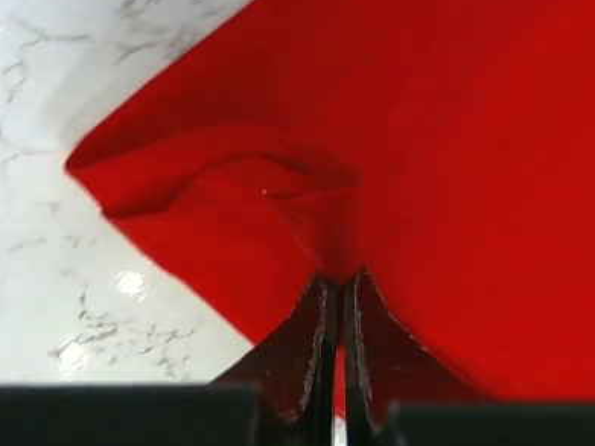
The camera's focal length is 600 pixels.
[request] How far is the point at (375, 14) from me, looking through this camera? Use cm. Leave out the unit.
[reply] 17.0
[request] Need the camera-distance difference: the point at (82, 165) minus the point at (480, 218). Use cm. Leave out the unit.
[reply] -4.5
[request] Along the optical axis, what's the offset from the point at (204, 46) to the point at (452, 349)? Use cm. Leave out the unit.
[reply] 8.9
